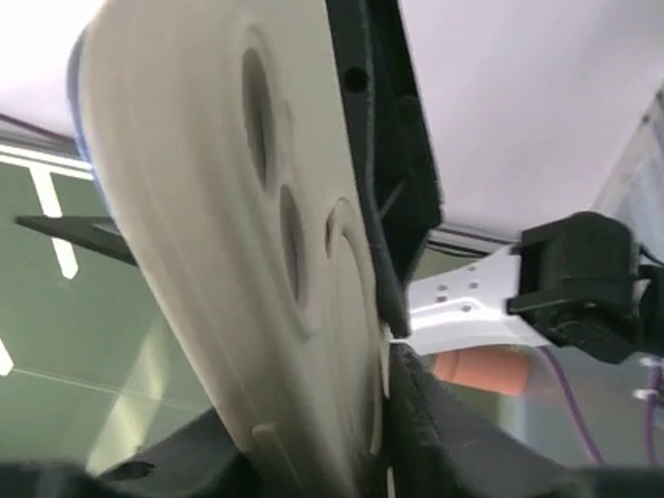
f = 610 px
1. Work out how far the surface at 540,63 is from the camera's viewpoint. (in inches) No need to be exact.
~25 inches
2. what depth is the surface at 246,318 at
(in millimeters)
~70 millimeters
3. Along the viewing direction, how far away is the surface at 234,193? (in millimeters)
~65 millimeters
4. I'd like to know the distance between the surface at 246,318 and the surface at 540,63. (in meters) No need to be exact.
~0.64 meters
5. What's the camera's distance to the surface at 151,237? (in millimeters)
~65 millimeters
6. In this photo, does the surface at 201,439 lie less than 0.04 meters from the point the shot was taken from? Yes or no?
no
